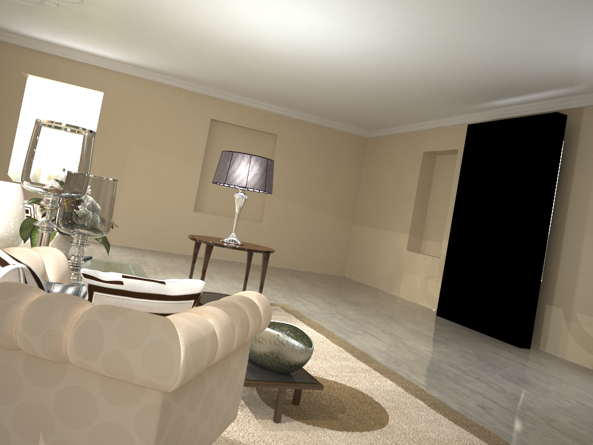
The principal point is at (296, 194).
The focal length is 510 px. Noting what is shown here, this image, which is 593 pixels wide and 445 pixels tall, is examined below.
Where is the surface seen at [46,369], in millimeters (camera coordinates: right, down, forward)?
(-507, 354, 1039)

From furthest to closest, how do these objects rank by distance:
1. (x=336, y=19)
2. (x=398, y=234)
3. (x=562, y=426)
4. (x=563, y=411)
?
(x=398, y=234)
(x=336, y=19)
(x=563, y=411)
(x=562, y=426)

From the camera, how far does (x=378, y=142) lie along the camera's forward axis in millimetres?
7966

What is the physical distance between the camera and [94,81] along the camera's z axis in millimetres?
6653

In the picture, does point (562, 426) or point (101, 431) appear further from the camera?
point (562, 426)

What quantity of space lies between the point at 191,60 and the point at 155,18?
48.3 inches

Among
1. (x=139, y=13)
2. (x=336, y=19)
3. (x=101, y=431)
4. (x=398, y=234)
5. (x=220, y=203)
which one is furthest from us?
(x=220, y=203)

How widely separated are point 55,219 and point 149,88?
454cm

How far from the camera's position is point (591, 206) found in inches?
175

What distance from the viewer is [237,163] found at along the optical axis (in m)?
3.79

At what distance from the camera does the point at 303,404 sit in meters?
2.19

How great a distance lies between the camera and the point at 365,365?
2984 mm

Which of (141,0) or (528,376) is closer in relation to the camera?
(528,376)

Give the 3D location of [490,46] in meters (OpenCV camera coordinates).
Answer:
(1.51, -1.16, 4.00)

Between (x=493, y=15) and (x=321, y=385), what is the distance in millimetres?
2732

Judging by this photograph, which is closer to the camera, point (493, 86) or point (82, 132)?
point (82, 132)

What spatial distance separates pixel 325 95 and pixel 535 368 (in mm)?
3971

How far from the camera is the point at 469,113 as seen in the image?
20.0 ft

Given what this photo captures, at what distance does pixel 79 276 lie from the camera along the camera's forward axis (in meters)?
2.30

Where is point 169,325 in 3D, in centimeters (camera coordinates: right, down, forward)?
(-24, 25, 98)

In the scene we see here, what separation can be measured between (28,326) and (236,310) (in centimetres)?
46

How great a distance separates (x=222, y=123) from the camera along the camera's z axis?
294 inches

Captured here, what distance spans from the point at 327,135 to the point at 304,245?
5.69 ft
